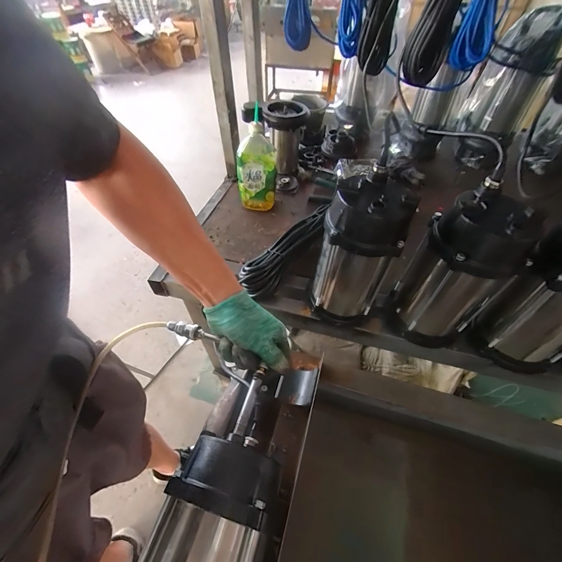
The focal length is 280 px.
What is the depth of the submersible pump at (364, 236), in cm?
48.0
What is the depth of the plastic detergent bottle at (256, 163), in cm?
73.6
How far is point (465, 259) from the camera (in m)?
0.41
